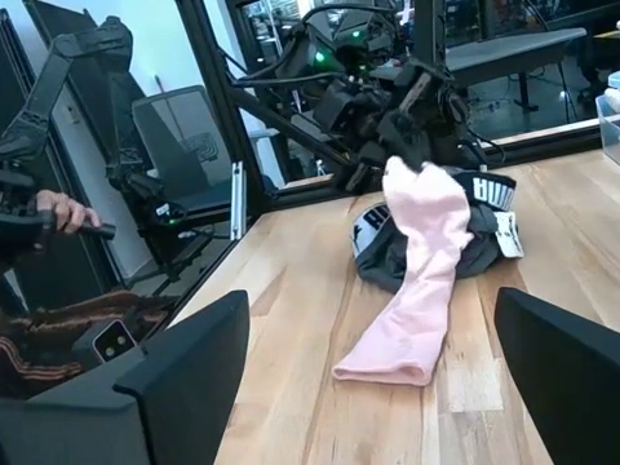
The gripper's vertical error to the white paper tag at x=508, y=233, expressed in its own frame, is 94 millimeters down.
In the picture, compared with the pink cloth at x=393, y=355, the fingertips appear higher.
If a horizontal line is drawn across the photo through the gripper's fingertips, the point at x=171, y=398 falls below it.
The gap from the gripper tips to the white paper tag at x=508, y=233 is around 360 millimeters.
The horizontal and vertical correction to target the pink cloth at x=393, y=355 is 35 millimeters right and 158 millimeters down.
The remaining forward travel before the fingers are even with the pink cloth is 192 millimeters.
